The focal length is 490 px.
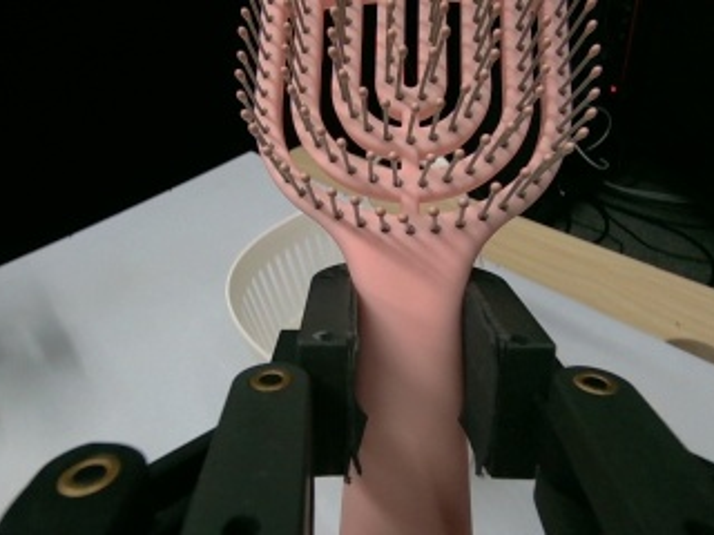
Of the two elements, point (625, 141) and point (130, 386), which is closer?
point (130, 386)

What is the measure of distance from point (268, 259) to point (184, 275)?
188 mm

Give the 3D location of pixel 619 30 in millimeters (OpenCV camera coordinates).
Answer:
(786, -713, 1445)

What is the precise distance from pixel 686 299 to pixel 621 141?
132.3 cm

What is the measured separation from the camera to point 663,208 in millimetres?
1509

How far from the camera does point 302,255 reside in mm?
326

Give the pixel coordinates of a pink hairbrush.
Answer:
(409,168)

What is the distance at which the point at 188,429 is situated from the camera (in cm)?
32.0

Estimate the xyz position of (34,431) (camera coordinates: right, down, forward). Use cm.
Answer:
(-22.7, 11.6, 33.9)

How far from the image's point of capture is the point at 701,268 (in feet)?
4.242

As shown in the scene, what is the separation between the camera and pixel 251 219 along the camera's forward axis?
528 millimetres

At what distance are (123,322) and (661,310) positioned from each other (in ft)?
1.433

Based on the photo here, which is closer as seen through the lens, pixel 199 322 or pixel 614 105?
pixel 199 322

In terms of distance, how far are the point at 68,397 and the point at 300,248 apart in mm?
212

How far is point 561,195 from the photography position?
1.469 metres

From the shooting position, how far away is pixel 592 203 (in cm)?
158.6

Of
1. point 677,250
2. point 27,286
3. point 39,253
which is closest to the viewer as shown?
point 27,286

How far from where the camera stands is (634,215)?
150.6cm
